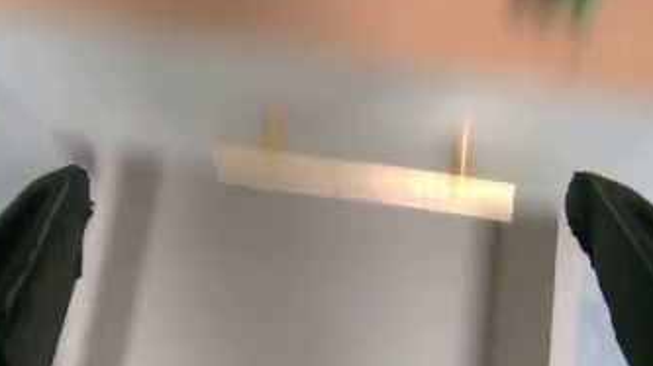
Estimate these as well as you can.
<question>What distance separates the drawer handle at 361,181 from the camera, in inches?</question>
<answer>13.5 in.</answer>
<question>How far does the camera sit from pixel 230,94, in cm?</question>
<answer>26.0 cm.</answer>
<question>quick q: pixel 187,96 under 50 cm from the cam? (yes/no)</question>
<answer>Yes.</answer>
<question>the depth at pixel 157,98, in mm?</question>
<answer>273 mm.</answer>
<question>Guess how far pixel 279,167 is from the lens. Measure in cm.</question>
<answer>34.5 cm.</answer>
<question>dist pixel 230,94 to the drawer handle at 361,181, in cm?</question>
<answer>10.6 cm.</answer>
